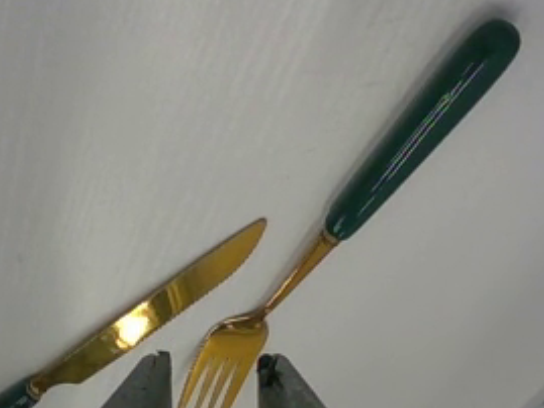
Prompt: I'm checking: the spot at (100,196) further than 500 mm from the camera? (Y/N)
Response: N

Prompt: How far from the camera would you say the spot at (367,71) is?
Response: 225 mm

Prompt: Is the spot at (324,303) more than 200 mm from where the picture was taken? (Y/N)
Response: Y

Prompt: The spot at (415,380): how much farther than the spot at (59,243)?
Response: 87 mm

